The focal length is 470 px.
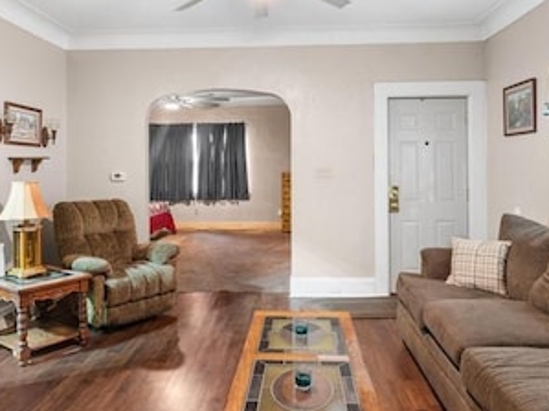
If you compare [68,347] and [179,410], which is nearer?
[179,410]

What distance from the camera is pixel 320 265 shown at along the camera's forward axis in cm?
486

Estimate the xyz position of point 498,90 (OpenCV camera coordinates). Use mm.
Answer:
(2089, -1090, 4354)

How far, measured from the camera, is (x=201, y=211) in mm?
10052

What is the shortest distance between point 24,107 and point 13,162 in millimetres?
496

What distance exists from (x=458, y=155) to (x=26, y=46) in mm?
4248

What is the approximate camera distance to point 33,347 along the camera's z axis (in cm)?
338

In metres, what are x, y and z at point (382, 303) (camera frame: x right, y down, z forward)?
(1.03, 0.92, 4.62)

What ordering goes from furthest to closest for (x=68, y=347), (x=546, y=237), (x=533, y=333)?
(x=68, y=347) → (x=546, y=237) → (x=533, y=333)

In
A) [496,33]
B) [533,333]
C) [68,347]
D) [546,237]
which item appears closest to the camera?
[533,333]

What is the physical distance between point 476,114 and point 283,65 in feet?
6.54

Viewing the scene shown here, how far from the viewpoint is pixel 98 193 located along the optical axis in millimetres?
4896

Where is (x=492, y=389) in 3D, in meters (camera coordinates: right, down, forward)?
(0.88, 0.73, 1.98)

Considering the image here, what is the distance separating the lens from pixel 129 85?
4782 mm

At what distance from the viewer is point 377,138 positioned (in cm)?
471

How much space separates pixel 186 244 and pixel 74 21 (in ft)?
14.8

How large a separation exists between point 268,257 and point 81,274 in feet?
12.0

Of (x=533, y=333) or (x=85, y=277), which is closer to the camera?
(x=533, y=333)

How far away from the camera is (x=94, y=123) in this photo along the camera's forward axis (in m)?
4.83

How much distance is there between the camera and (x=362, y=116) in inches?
186

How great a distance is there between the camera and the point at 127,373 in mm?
3134

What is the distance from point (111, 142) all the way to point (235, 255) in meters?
2.90
